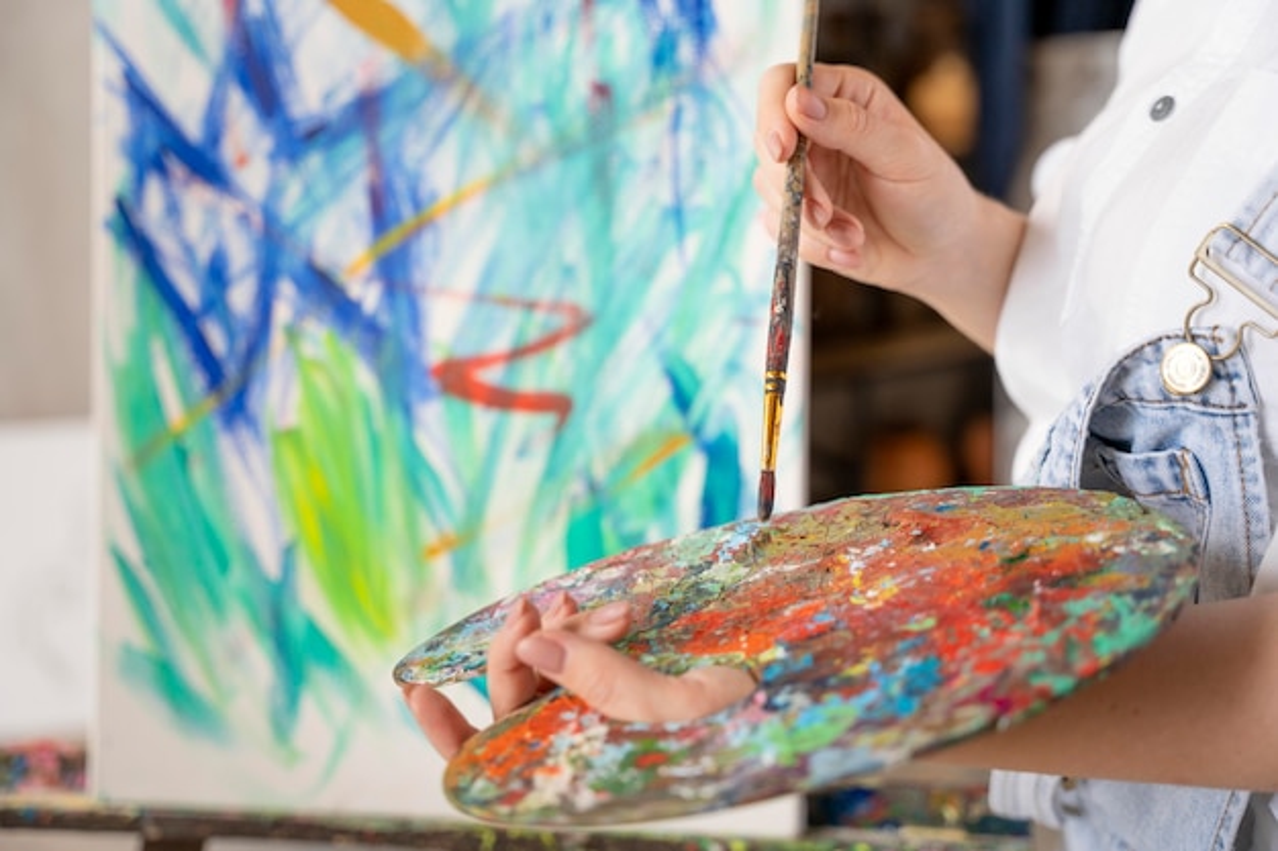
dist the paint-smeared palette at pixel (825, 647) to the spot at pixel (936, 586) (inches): 2.6
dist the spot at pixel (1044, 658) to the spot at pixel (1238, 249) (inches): 12.4
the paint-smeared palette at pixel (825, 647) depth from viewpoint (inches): 42.8
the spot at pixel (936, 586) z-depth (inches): 43.9
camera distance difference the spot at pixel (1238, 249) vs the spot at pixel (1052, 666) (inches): 8.1
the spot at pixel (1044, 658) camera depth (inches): 40.6
